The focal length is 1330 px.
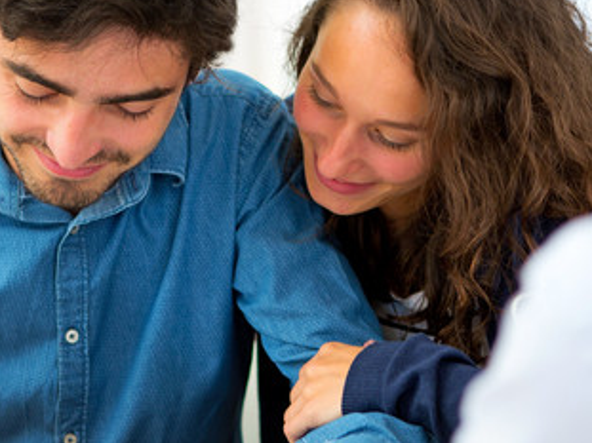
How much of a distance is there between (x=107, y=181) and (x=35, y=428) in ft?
0.98

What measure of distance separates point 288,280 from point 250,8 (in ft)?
8.85

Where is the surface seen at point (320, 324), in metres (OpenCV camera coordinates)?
(0.03, 0.12, 1.52)

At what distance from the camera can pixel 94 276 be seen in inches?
61.3

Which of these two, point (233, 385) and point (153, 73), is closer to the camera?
point (153, 73)

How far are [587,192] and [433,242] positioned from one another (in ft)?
0.66

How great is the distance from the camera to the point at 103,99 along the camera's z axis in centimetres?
139

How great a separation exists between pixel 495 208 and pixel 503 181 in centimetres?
5

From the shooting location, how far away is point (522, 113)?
5.24 feet

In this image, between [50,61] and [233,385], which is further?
[233,385]

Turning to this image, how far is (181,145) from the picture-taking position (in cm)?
160

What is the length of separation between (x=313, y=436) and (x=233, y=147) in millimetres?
421

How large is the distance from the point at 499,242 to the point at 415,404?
33 centimetres

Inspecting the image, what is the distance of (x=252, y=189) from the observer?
1.62 m

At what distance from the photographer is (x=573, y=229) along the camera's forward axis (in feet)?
2.21

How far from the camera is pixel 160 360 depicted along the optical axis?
1583 mm

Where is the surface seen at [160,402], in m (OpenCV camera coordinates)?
(-0.16, 0.21, 1.59)

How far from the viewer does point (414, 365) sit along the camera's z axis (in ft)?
4.43

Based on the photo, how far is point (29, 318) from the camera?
155cm

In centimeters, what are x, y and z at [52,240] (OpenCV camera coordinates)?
(-28, 2, 154)

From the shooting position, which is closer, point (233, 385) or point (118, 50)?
point (118, 50)
